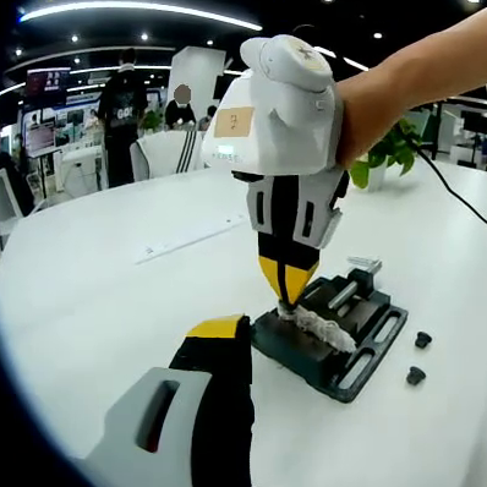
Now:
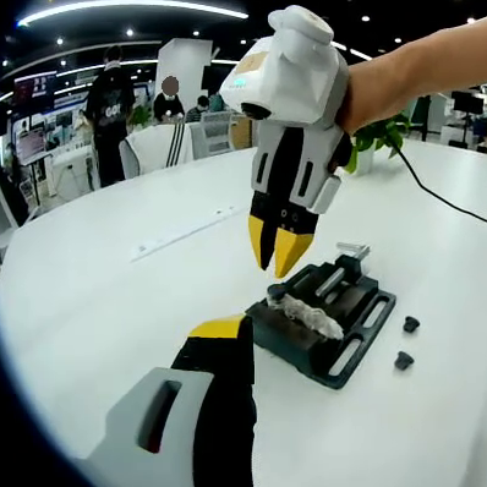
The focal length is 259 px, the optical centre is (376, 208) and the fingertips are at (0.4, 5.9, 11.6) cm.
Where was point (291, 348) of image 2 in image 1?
[302, 360]
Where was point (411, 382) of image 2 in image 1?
[421, 396]
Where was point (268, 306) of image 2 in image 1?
[279, 316]
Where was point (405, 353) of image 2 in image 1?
[417, 368]
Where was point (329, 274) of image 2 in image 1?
[341, 288]
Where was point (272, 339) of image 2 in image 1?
[280, 350]
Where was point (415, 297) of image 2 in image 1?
[427, 313]
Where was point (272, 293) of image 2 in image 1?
[284, 303]
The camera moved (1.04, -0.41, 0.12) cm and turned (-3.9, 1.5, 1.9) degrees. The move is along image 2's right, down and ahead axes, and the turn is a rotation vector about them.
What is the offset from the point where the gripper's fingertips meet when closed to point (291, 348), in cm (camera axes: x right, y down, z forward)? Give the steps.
In image 1: (302, 360)
Lens distortion: too large to triangulate
Estimated depth: about 19.9 cm
Right of the camera: about -7.6 cm
Down from the camera: about 12.5 cm
From the fingertips = (right, down, depth) - fingertips = (-7.6, 12.5, 19.9) - (0.4, 5.9, 11.6) = (-8.0, 6.6, 8.3) cm
Between the fingers? no
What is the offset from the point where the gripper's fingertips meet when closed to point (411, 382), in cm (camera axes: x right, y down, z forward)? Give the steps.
In image 1: (421, 396)
Lens distortion: too large to triangulate
Estimated depth: about 21.1 cm
Right of the camera: about 3.4 cm
Down from the camera: about 17.0 cm
From the fingertips = (right, down, depth) - fingertips = (3.4, 17.0, 21.1) - (0.4, 5.9, 11.6) = (3.0, 11.1, 9.5) cm
Between the fingers? no
